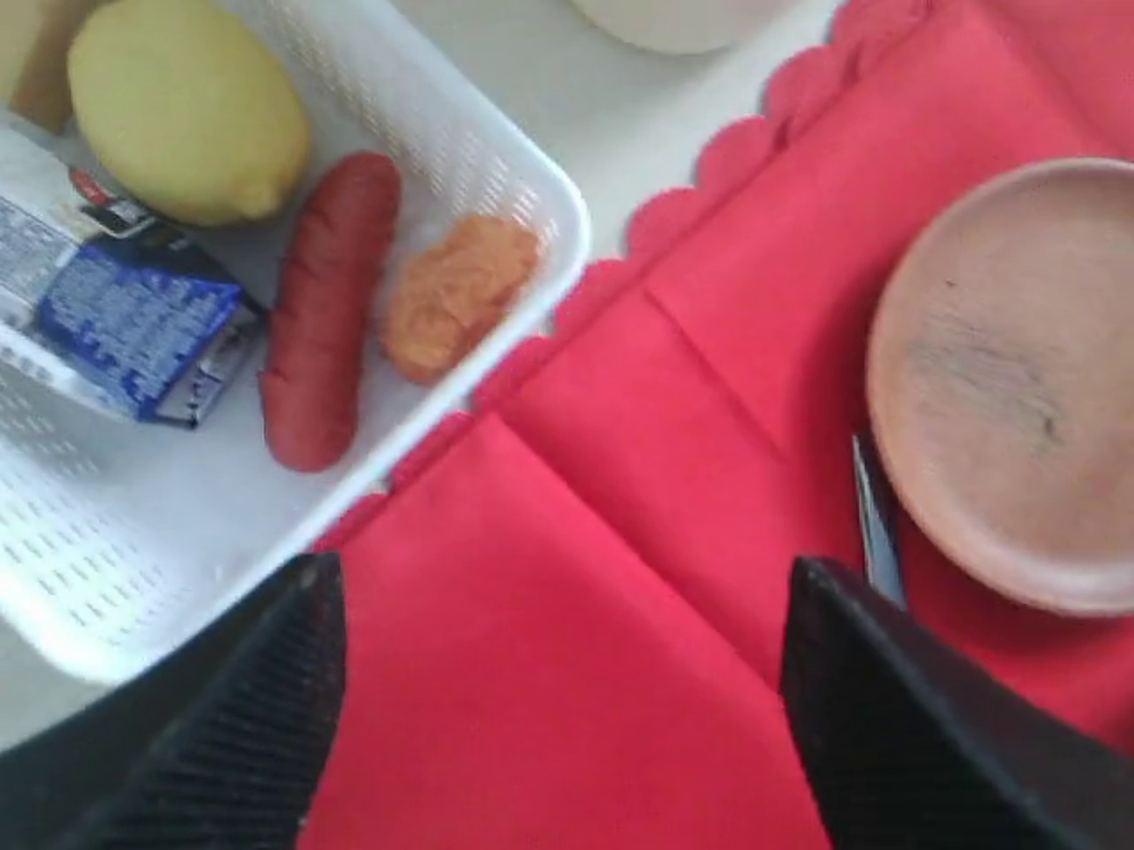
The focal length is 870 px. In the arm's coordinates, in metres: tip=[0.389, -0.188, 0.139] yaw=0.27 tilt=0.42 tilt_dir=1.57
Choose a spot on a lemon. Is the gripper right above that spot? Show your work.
Lemon: pixel (186, 107)
Spot straight below the gripper: (513, 511)
Error right in the picture ≈ -0.084 m
Error up in the picture ≈ 0.107 m
Picture right, in the arm's axes = (cos(yaw), sin(yaw)) = (cos(0.27), sin(0.27)) = (0.964, 0.267)
Picture up, in the arm's axes = (-sin(yaw), cos(yaw)) = (-0.267, 0.964)
Move = error right × picture right + error up × picture up = -0.084 × (0.964, 0.267) + 0.107 × (-0.267, 0.964) = (-0.110, 0.081) m
New position = tip + move = (0.389, -0.188) + (-0.110, 0.081) = (0.279, -0.107) m
Distance to move = √((-0.110)² + 0.081²) = 0.137 m
Lined up (within 0.02 m)? 0.137 ≥ 0.02, so no
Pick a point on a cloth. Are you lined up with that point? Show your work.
Cloth: pixel (562, 574)
Spot straight below the gripper: (513, 511)
Error right in the picture ≈ 0.015 m
Error up in the picture ≈ -0.020 m
Picture right, in the arm's axes = (cos(yaw), sin(yaw)) = (cos(0.27), sin(0.27)) = (0.964, 0.267)
Picture up, in the arm's axes = (-sin(yaw), cos(yaw)) = (-0.267, 0.964)
Move = error right × picture right + error up × picture up = 0.015 × (0.964, 0.267) + (-0.020) × (-0.267, 0.964) = (0.020, -0.015) m
New position = tip + move = (0.389, -0.188) + (0.020, -0.015) = (0.409, -0.203) m
Distance to move = √(0.020² + (-0.015)²) = 0.025 m
Lined up (within 0.02 m)? 0.025 ≥ 0.02, so no
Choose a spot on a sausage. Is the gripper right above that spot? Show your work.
Sausage: pixel (328, 310)
Spot straight below the gripper: (513, 511)
Error right in the picture ≈ -0.053 m
Error up in the picture ≈ 0.059 m
Picture right, in the arm's axes = (cos(yaw), sin(yaw)) = (cos(0.27), sin(0.27)) = (0.964, 0.267)
Picture up, in the arm's axes = (-sin(yaw), cos(yaw)) = (-0.267, 0.964)
Move = error right × picture right + error up × picture up = -0.053 × (0.964, 0.267) + 0.059 × (-0.267, 0.964) = (-0.067, 0.043) m
New position = tip + move = (0.389, -0.188) + (-0.067, 0.043) = (0.322, -0.145) m
Distance to move = √((-0.067)² + 0.043²) = 0.080 m
Lined up (within 0.02 m)? 0.080 ≥ 0.02, so no
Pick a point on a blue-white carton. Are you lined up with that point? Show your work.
Blue-white carton: pixel (133, 310)
Spot straight below the gripper: (513, 511)
Error right in the picture ≈ -0.096 m
Error up in the picture ≈ 0.055 m
Picture right, in the arm's axes = (cos(yaw), sin(yaw)) = (cos(0.27), sin(0.27)) = (0.964, 0.267)
Picture up, in the arm's axes = (-sin(yaw), cos(yaw)) = (-0.267, 0.964)
Move = error right × picture right + error up × picture up = -0.096 × (0.964, 0.267) + 0.055 × (-0.267, 0.964) = (-0.107, 0.027) m
New position = tip + move = (0.389, -0.188) + (-0.107, 0.027) = (0.282, -0.161) m
Distance to move = √((-0.107)² + 0.027²) = 0.110 m
Lined up (within 0.02 m)? 0.110 ≥ 0.02, so no
